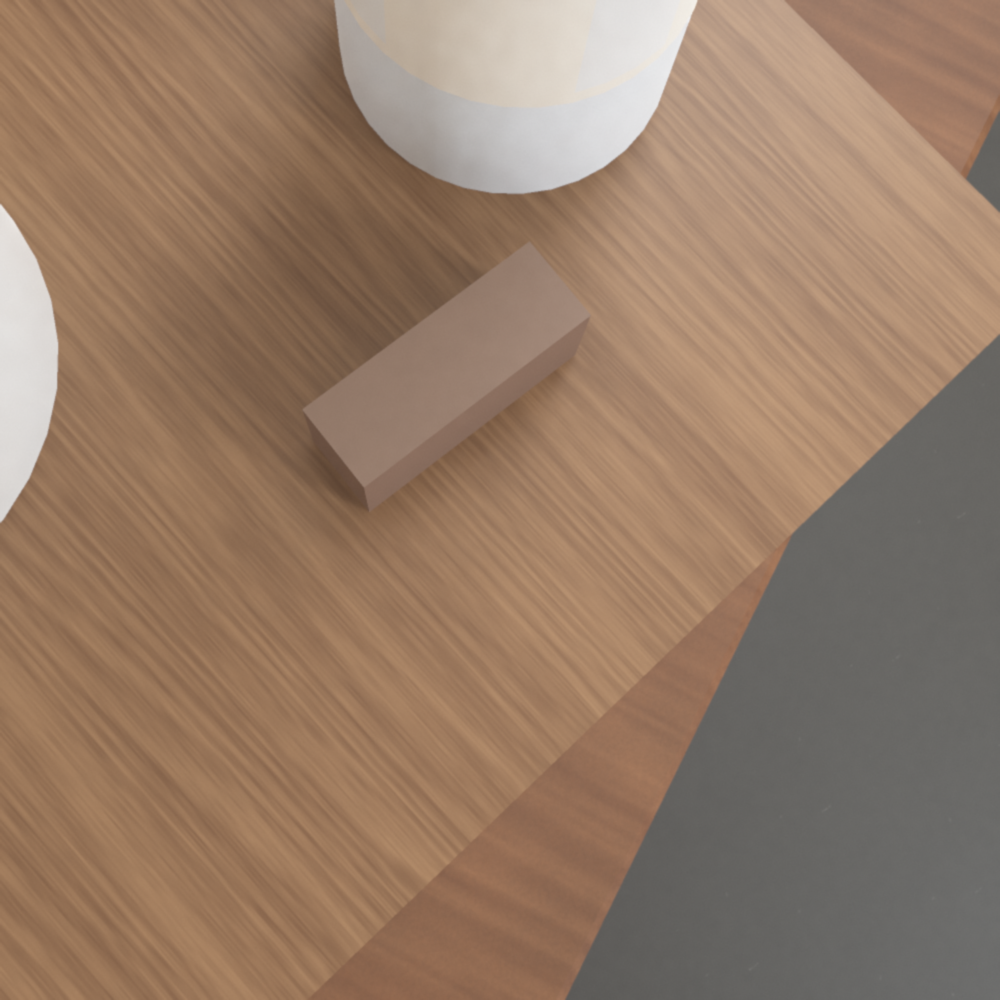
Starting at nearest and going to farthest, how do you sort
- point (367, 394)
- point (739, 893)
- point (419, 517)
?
point (367, 394)
point (419, 517)
point (739, 893)

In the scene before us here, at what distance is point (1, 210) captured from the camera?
26.4 cm

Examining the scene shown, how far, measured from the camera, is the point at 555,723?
0.268 meters

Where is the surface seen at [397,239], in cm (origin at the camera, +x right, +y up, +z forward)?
(-2.3, 5.8, 28.5)

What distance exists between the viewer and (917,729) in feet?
3.971

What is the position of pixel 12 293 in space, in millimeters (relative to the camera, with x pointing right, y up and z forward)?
(-93, 39, 245)

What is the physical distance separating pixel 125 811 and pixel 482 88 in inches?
6.24

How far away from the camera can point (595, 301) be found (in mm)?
285

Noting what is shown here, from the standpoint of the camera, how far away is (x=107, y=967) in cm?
25.4

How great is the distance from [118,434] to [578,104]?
4.61 inches

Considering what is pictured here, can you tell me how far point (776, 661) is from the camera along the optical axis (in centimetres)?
121.4

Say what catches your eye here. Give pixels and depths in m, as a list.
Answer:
- block [447,376]: 0.252 m

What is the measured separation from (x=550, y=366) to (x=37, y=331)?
0.105 meters

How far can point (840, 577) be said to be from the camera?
1233 mm

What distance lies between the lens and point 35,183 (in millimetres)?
283

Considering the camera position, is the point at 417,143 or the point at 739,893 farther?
the point at 739,893

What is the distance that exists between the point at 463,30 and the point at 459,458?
3.52 inches

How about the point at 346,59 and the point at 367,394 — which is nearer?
the point at 367,394
